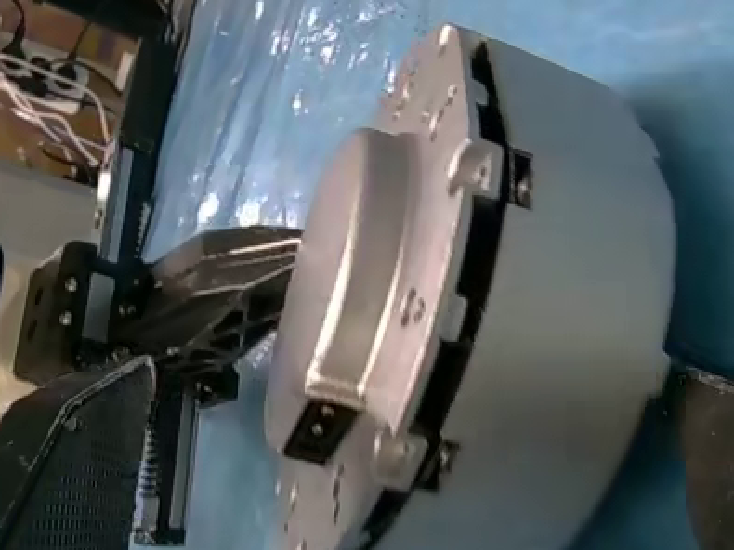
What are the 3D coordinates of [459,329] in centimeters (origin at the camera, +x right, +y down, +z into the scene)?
(1.1, 0.7, 8.8)

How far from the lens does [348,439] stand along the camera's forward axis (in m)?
0.103

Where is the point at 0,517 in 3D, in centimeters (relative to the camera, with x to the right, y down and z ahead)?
(-3.1, 2.1, 6.0)

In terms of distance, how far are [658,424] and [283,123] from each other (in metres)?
0.288

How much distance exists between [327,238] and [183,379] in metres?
0.108

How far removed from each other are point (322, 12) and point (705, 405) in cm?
31.0

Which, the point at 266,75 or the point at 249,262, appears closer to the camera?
the point at 249,262

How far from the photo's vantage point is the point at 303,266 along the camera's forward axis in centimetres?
12.2

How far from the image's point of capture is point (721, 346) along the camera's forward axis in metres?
0.109

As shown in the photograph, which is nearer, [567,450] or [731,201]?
[567,450]

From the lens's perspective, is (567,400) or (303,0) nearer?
(567,400)

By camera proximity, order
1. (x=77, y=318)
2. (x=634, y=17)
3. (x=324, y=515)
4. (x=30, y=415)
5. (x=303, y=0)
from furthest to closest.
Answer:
(x=303, y=0) → (x=77, y=318) → (x=634, y=17) → (x=324, y=515) → (x=30, y=415)

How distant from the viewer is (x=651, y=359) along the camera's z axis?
91 mm

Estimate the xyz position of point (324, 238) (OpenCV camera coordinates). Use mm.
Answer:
(-7, -5, 113)

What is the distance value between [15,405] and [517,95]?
7.3 cm

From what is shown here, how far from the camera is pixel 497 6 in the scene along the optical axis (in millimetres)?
201

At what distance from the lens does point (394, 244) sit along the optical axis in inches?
3.91

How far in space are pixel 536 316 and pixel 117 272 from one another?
0.146 metres

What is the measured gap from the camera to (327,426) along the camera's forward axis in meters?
0.105

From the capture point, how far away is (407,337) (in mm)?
90

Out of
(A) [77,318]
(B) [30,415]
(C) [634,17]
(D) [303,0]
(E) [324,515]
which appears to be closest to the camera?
(B) [30,415]

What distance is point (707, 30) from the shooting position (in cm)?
13.0

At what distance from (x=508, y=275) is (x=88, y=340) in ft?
0.464
